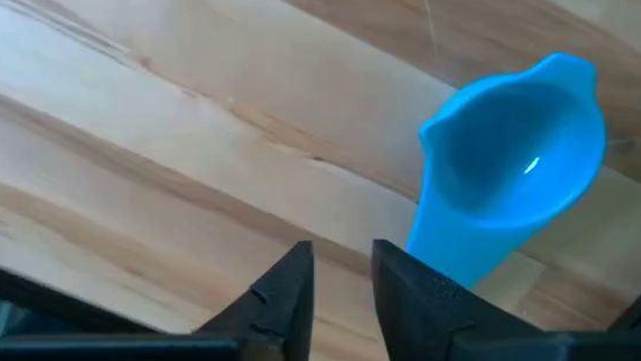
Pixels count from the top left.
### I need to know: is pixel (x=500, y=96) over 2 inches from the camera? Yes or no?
yes

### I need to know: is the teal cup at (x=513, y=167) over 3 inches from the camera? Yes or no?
yes

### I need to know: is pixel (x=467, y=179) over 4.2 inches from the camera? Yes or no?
yes

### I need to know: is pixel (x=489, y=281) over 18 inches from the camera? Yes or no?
no

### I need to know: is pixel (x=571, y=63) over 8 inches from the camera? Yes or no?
no

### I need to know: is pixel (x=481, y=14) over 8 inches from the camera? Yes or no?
no

